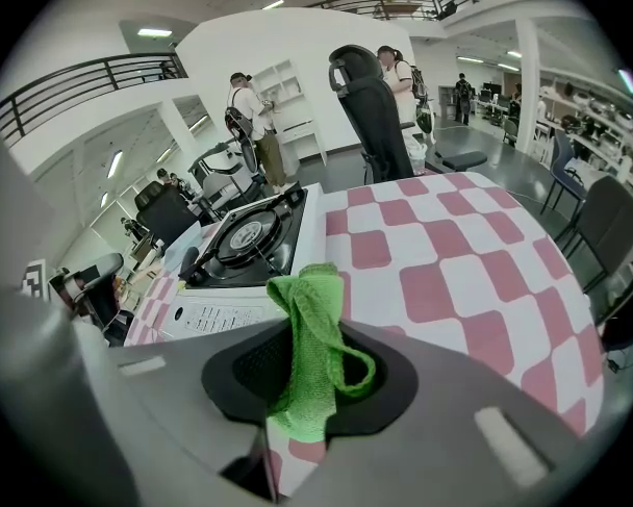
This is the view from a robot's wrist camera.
The cloth at (313, 328) appears at a camera distance of 79 millimeters.
Looking through the camera, the surface at (342, 253) is about 275 millimeters away.
Ranking the surface at (360, 336) and the surface at (305, 128) by depth, the farther comes out as the surface at (305, 128).
Between the surface at (320, 135) and the surface at (333, 323), the lens is nearest to the surface at (333, 323).
The camera is separated from the surface at (372, 260) by 245 millimeters.
The straight-line distance between the surface at (372, 260) and the cloth at (313, 328) is 191 millimeters.
The photo places the surface at (449, 307) at a depth of 161 millimeters.
The surface at (449, 307) and the surface at (333, 323) sit about 180 millimeters from each other.
